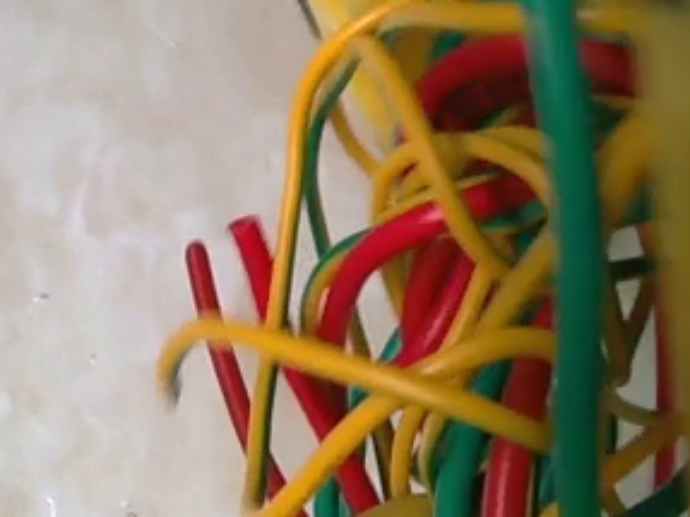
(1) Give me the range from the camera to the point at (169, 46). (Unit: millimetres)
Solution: It's roughly 221 millimetres from the lens.
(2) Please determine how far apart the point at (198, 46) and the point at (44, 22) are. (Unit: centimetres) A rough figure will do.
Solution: About 3 centimetres apart.
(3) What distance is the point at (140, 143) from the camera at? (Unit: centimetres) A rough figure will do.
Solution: I'd estimate 22 centimetres.
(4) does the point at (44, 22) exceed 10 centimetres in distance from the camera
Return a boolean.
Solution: True
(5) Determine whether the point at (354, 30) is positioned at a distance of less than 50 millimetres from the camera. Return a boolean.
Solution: False
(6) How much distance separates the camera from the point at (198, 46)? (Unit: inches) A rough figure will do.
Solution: About 9 inches.
